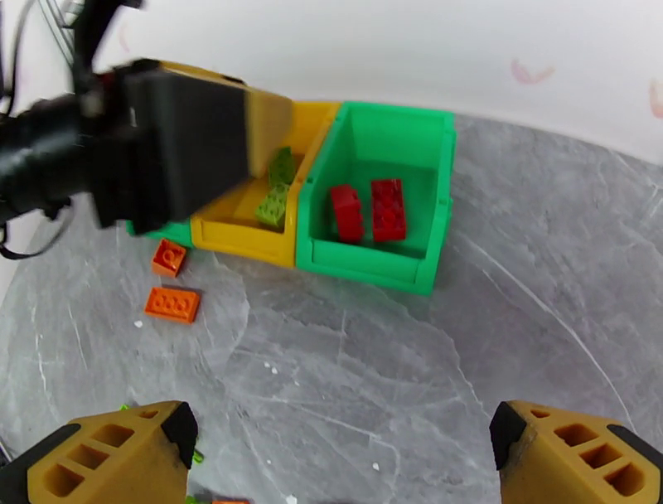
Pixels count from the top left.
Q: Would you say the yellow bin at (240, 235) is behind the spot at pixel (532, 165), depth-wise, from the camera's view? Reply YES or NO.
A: NO
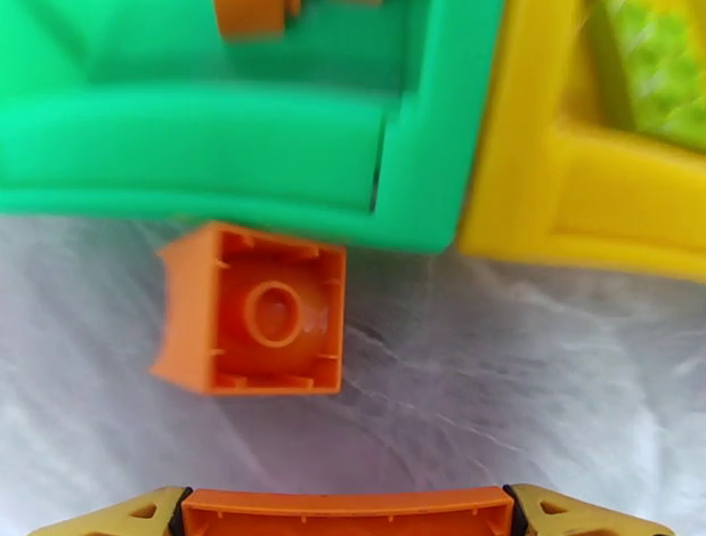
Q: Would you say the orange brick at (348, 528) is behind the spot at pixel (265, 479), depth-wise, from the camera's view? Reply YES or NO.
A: NO
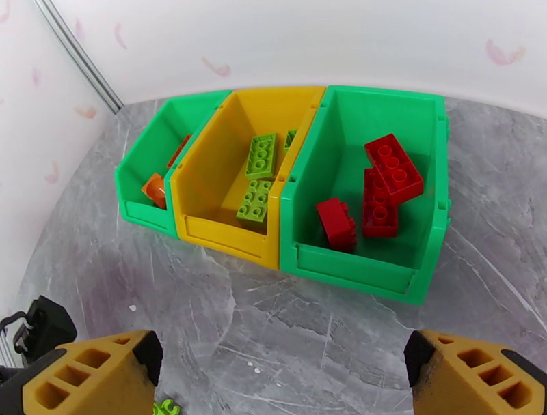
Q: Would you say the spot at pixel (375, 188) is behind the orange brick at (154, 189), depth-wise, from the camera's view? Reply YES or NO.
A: NO
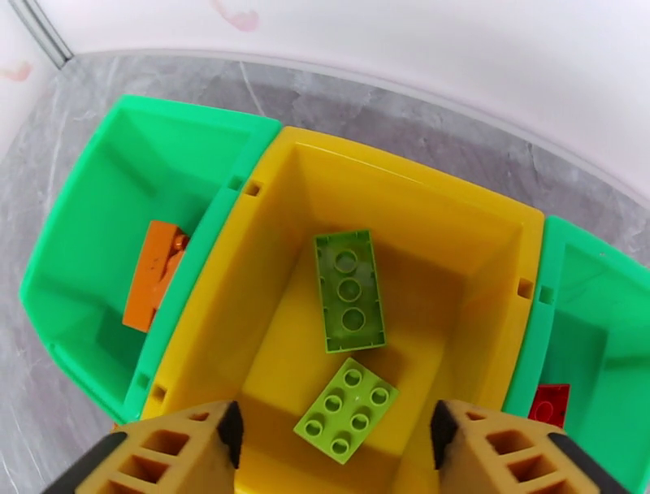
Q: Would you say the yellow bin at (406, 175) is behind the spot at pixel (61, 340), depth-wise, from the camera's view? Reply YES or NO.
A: NO
